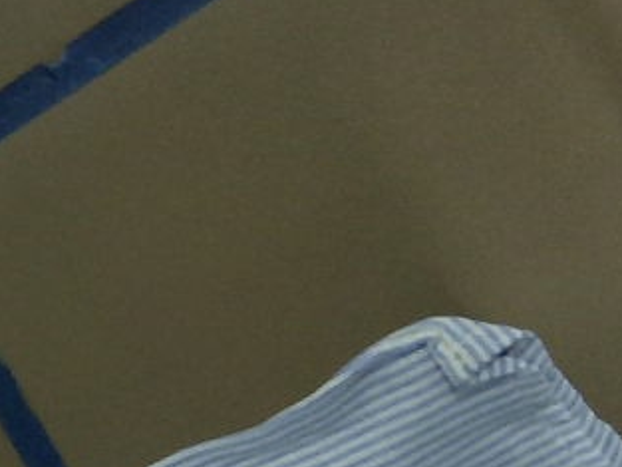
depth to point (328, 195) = 205 mm.
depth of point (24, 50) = 207 mm.
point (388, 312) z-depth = 207 mm.
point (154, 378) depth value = 212 mm.
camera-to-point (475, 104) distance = 201 mm.
